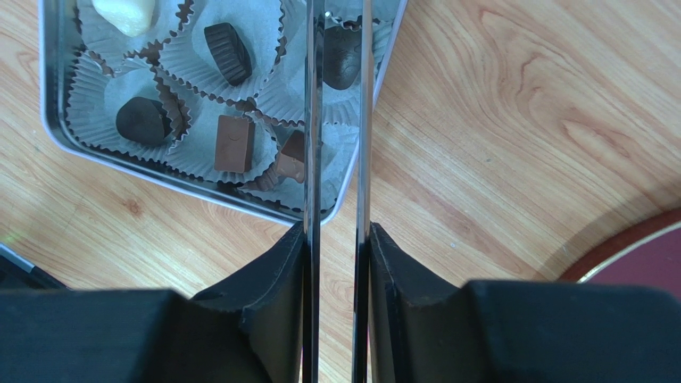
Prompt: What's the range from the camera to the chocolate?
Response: 22.0 cm

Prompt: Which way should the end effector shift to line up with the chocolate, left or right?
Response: Left

